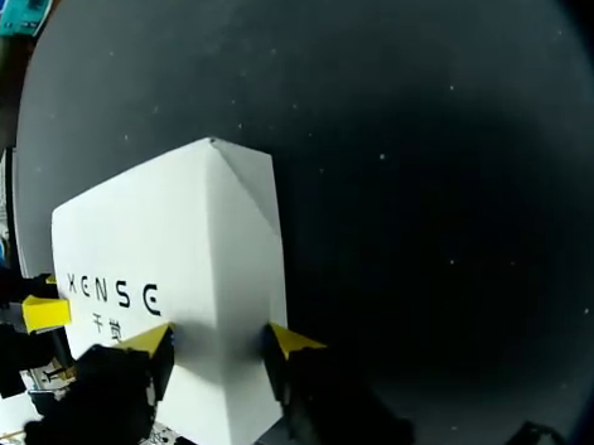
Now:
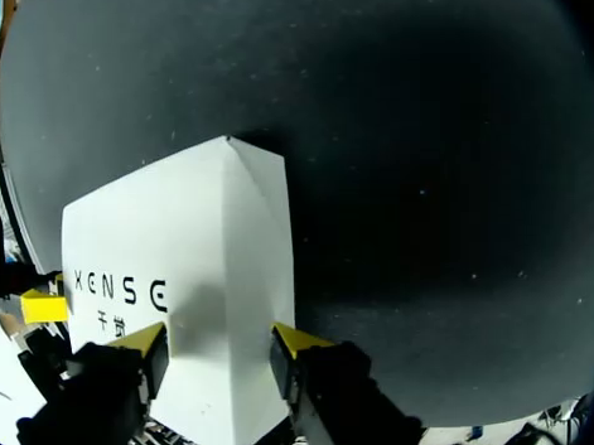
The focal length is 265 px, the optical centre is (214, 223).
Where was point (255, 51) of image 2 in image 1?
[251, 54]
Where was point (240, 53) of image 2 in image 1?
[237, 56]
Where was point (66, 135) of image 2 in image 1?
[74, 124]
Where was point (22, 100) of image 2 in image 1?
[45, 88]
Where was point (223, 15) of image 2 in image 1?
[231, 24]
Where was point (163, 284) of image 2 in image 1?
moved
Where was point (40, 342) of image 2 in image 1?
[9, 335]
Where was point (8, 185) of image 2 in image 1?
[12, 170]
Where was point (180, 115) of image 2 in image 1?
[175, 110]
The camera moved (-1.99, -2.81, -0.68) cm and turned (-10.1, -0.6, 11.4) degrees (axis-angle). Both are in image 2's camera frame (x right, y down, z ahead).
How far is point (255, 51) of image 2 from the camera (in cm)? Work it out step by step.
Same point in image 1: (251, 54)
Lens distortion: too large to triangulate
Depth by eye ≈ 11.1 cm
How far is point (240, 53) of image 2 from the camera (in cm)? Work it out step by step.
Same point in image 1: (237, 56)
Lens distortion: too large to triangulate
Depth by eye ≈ 11.6 cm
